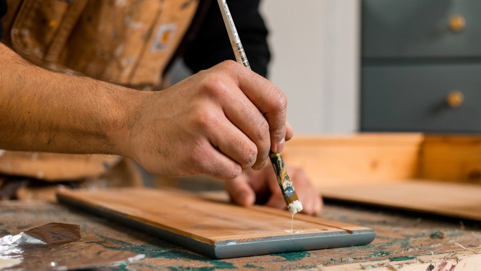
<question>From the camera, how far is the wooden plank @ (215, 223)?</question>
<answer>667 millimetres</answer>
